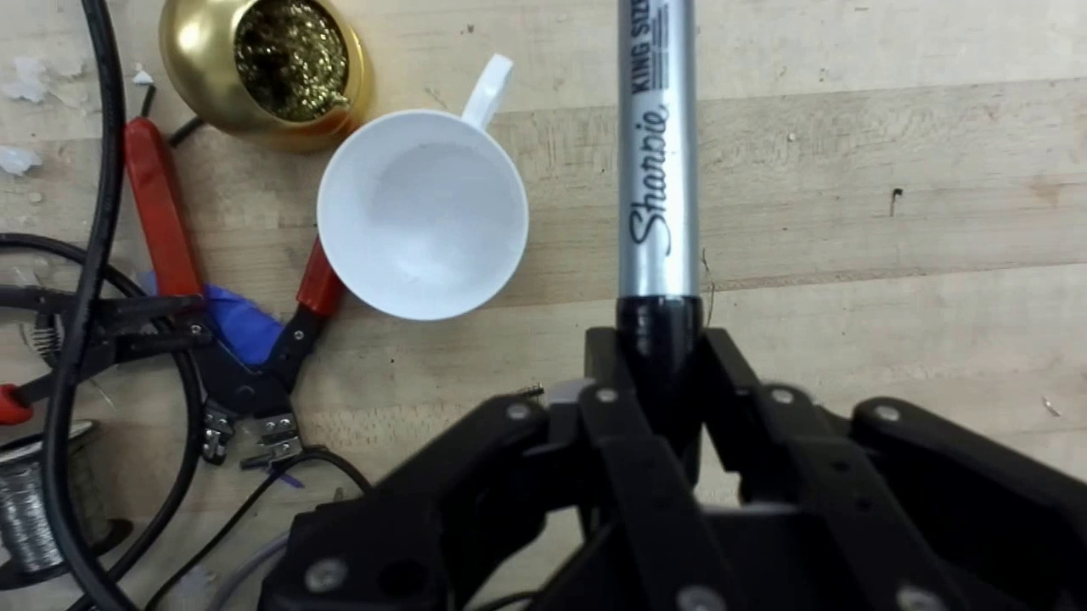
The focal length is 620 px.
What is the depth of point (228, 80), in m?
0.22
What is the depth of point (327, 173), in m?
0.21
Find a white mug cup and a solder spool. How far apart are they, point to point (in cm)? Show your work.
White mug cup: pixel (420, 196), depth ≈ 28.5 cm
Solder spool: pixel (36, 565), depth ≈ 27.1 cm
Difference in the image plane ≈ 23.2 cm
Depth difference = 28.5 - 27.1 = 1.4 cm
Distance = √(difference in the image plane² + depth difference²) = √(23.2² + 1.4²) = 23.2 cm
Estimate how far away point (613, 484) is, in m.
0.09
